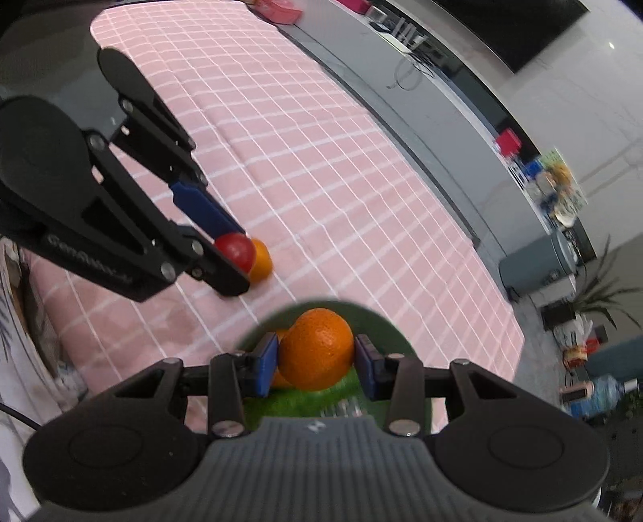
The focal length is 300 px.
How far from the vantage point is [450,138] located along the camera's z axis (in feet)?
4.357

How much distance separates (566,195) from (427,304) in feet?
4.812

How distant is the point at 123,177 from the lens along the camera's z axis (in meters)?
0.088

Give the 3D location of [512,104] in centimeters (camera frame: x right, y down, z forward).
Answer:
(103.5, -89.3, 117.9)

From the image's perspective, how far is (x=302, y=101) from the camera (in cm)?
46.0

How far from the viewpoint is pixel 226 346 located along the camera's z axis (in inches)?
10.19

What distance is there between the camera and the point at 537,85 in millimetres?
1013

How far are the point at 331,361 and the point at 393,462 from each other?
0.094m

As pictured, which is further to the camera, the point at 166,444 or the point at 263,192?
the point at 263,192

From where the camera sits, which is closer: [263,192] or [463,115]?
[263,192]

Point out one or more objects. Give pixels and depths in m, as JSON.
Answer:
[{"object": "bright orange orange", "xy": [316, 348], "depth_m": 0.137}]

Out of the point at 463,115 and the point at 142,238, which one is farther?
the point at 463,115

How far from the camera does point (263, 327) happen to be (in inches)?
8.31

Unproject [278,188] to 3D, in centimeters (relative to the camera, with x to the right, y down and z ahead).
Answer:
(-4.8, -10.1, 35.8)

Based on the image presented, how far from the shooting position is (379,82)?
1387 mm

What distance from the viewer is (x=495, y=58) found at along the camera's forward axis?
1081 mm

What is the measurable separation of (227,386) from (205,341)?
7.51 inches

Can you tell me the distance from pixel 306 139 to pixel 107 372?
391 mm
